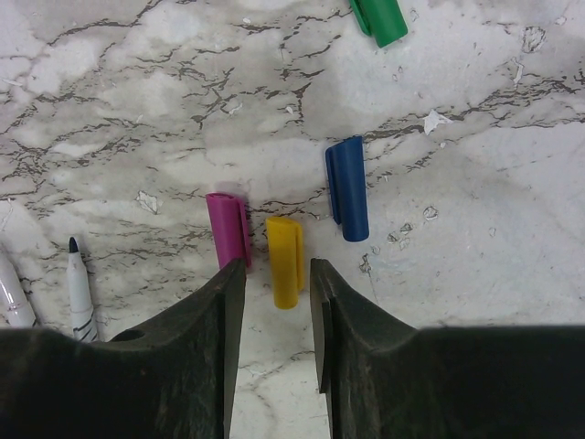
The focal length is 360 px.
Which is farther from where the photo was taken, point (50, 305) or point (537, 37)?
point (50, 305)

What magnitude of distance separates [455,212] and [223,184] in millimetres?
99

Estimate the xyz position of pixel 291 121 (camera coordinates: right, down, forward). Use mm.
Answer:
(-1, -40, 142)

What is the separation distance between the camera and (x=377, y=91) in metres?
0.137

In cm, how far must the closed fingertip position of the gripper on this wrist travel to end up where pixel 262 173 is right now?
3.9

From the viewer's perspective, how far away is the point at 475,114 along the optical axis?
138mm

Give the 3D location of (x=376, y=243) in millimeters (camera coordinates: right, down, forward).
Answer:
(36, 10, 158)

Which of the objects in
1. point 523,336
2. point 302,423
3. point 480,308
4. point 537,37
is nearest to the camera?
point 523,336

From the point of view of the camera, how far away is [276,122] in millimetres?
143

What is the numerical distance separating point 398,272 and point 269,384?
90mm

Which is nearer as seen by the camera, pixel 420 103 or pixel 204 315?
pixel 204 315

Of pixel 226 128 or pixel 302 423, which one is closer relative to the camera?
pixel 226 128

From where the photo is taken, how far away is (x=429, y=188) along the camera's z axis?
0.149m

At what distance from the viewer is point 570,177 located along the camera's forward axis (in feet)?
0.474

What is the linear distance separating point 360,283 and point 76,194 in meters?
0.133

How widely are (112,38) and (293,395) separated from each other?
0.599 ft

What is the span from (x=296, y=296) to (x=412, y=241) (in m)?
0.056

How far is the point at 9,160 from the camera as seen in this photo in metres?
0.153

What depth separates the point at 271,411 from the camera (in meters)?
0.192

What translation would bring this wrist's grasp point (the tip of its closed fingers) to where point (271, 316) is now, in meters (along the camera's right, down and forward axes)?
(-0.004, 0.028, 0.024)

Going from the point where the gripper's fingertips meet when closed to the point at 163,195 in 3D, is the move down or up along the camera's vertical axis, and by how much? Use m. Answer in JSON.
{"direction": "up", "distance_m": 0.029}

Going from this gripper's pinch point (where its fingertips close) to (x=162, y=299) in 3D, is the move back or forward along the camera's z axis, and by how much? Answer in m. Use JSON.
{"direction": "forward", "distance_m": 0.023}

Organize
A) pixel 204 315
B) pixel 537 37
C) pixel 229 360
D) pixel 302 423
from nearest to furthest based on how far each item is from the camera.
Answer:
pixel 204 315
pixel 229 360
pixel 537 37
pixel 302 423

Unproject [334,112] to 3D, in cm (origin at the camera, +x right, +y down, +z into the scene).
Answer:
(1.6, -4.3, 14.1)

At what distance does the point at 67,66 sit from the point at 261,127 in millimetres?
80

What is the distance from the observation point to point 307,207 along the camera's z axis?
154mm

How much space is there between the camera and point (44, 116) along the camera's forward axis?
0.146 m
